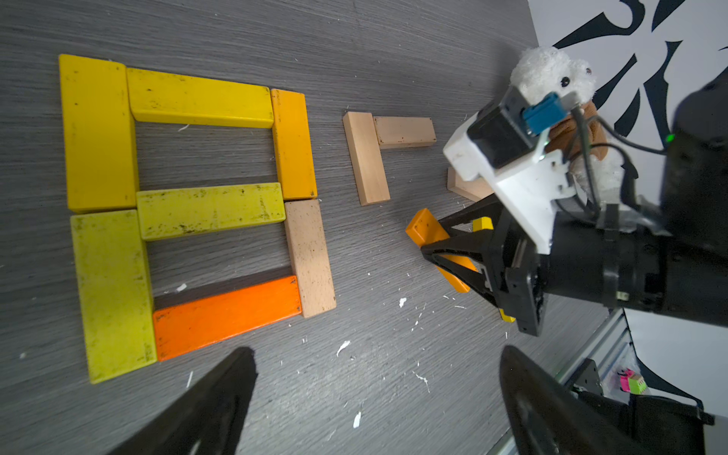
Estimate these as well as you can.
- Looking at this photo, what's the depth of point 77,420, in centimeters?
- 14.3 cm
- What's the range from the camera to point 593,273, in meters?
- 0.160 m
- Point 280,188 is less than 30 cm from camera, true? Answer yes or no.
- yes
